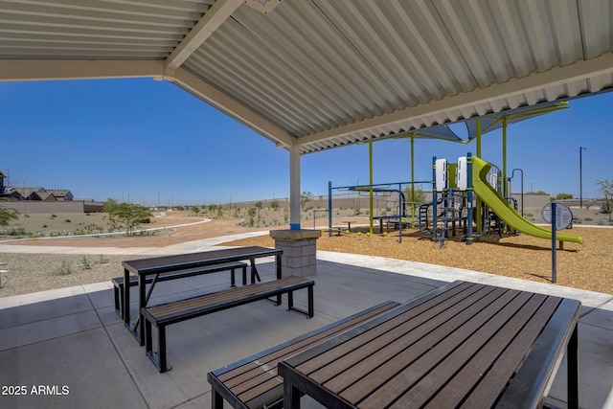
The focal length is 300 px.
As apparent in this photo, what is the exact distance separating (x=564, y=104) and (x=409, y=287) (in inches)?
347

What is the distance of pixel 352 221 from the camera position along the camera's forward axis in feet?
66.6

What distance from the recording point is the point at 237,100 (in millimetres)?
4883

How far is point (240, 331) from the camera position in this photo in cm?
315

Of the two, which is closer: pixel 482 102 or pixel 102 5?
pixel 102 5

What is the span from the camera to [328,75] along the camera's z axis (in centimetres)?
387

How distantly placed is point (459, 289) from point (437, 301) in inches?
17.7

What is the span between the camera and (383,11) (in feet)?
9.25

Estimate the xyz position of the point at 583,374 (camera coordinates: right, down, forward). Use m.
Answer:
(2.13, 1.30, 2.31)

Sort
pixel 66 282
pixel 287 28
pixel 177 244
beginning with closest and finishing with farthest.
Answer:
pixel 287 28, pixel 66 282, pixel 177 244

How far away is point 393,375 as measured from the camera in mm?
1181

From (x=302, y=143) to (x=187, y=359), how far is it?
4.05m

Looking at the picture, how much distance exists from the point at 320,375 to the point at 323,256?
21.9 feet

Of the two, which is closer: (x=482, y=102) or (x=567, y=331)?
(x=567, y=331)

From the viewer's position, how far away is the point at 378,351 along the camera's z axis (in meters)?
1.38

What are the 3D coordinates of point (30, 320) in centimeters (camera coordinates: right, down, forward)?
(-323, 135, 350)

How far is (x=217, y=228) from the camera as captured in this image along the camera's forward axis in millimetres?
18844

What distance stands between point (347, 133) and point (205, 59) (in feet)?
7.67

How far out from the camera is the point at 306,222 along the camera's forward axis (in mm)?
22188

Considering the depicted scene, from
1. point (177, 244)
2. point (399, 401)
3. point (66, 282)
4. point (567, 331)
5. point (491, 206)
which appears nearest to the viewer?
point (399, 401)

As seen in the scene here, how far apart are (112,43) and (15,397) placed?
3279mm

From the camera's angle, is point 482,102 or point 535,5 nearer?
point 535,5

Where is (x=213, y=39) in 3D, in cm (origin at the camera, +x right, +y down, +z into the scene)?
(-112, -198, 361)
